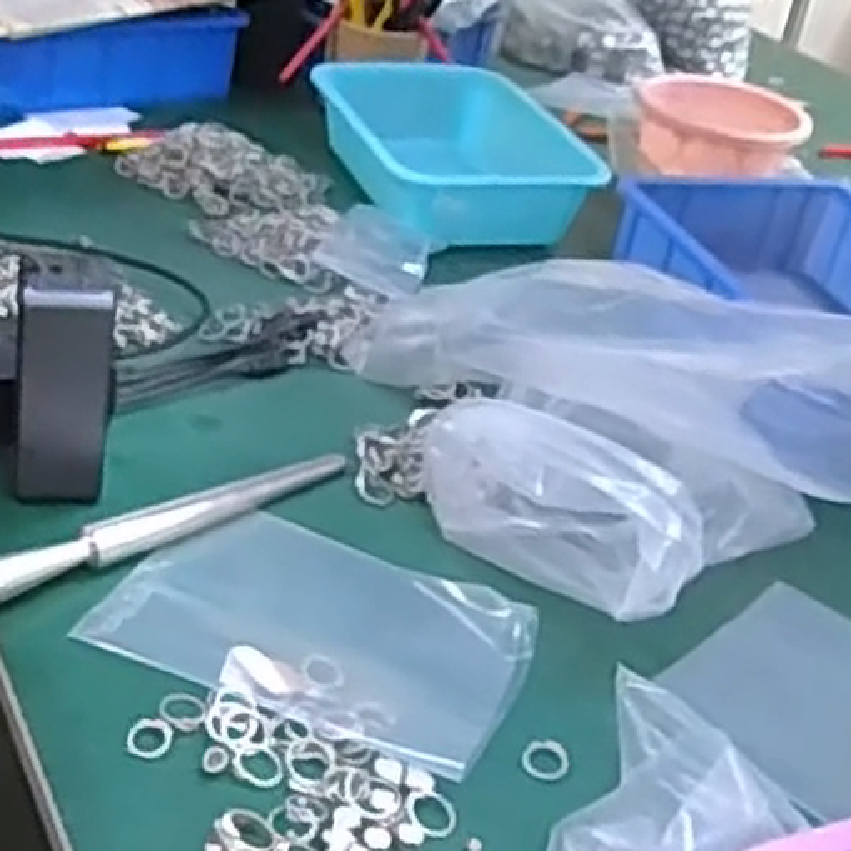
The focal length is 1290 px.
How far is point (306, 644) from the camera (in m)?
0.64
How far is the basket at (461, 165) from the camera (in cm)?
112.5
